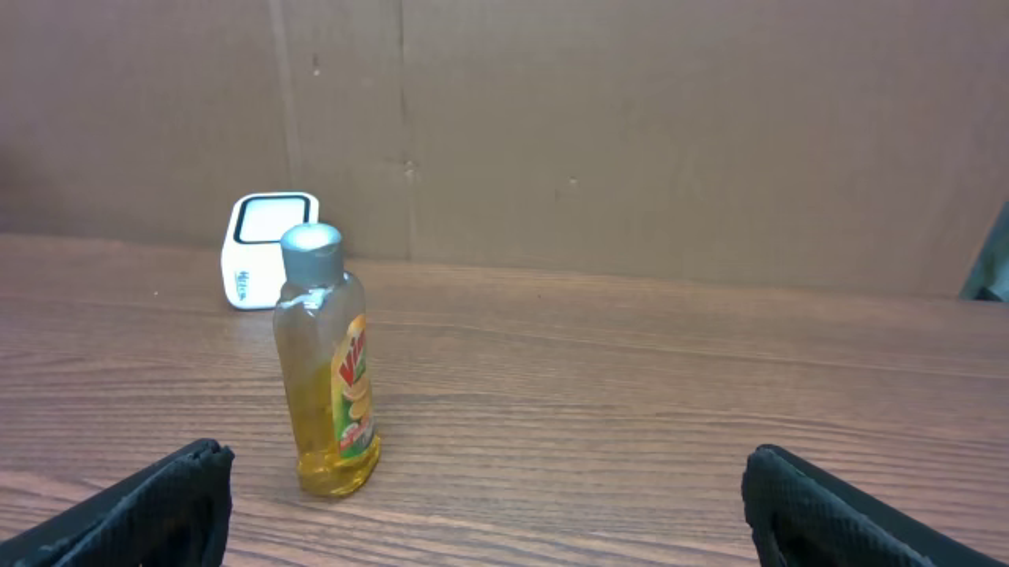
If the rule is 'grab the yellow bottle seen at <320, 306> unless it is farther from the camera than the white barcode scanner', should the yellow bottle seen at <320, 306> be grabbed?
yes

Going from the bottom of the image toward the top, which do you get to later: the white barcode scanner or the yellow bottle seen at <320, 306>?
the white barcode scanner

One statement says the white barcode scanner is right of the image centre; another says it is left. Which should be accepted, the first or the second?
the second

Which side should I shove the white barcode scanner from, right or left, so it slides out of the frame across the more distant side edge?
left

